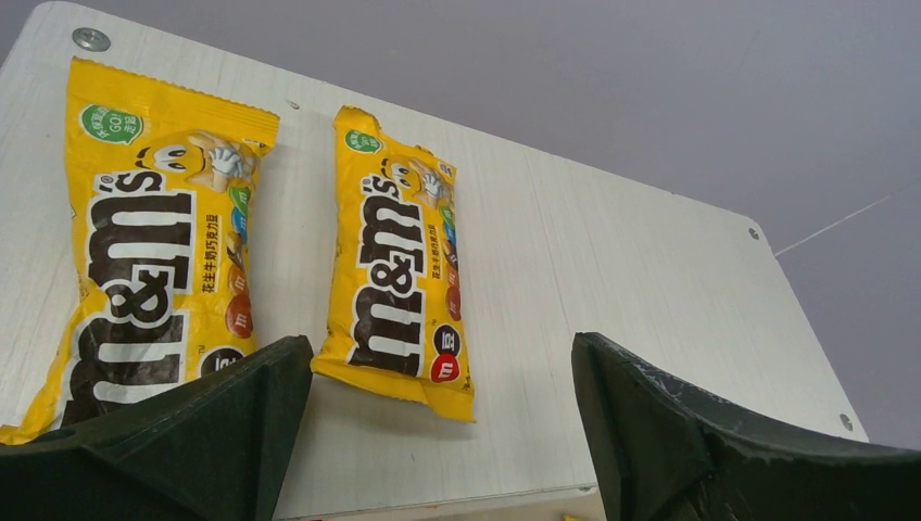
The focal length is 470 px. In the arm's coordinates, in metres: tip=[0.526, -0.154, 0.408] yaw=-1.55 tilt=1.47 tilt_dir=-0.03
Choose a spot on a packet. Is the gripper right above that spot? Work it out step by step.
Packet: pixel (394, 346)
Where the gripper would land: (422, 362)
Gap right in the image ≈ -0.011 m
Gap up in the image ≈ 0.003 m
Image right, in the arm's axes = (cos(yaw), sin(yaw)) = (cos(-1.55), sin(-1.55)) = (0.021, -1.000)
Image up, in the arm's axes = (-sin(yaw), cos(yaw)) = (1.000, 0.021)
Move = gap right × image right + gap up × image up = -0.011 × (0.021, -1.000) + 0.003 × (1.000, 0.021) = (0.003, 0.011) m
New position = tip + move = (0.526, -0.154) + (0.003, 0.011) = (0.529, -0.143) m
Length of the move = √(0.003² + 0.011²) = 0.011 m
Lined up (within 0.02 m)? 0.011 < 0.02, so yes
